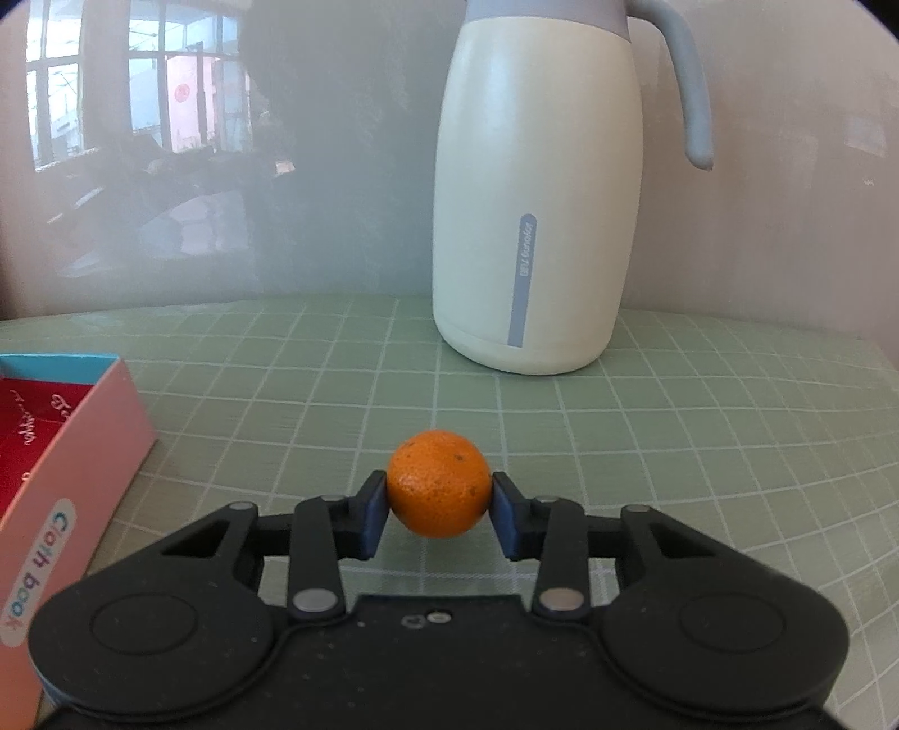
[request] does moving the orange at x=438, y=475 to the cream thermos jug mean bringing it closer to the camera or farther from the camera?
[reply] Farther
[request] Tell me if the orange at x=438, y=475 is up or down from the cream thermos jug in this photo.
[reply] Down
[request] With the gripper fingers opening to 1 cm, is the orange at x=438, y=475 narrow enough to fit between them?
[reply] No
